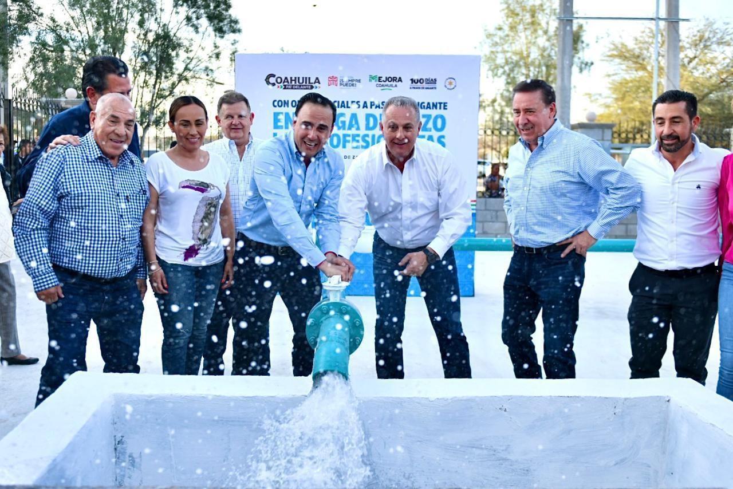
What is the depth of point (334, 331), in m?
2.461
